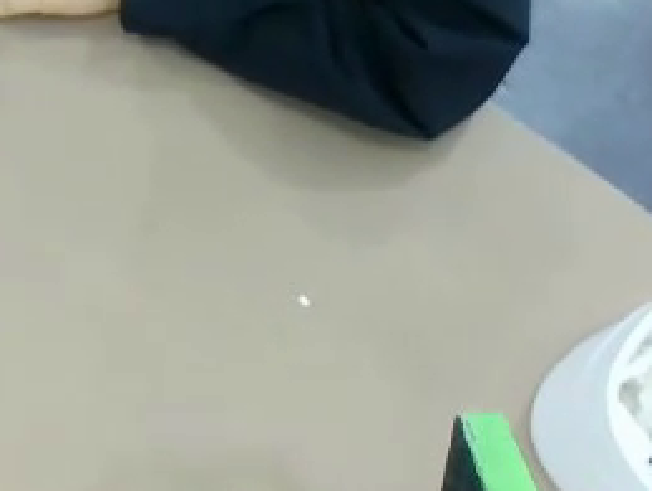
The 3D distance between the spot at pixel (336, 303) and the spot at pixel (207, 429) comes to 12.1 cm.
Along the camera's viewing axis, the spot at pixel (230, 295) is 61.7 cm out.
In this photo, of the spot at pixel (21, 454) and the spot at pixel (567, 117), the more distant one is the spot at pixel (567, 117).
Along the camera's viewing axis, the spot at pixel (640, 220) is 67.1 cm out.
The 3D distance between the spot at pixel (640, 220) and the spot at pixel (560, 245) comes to 7.2 cm.
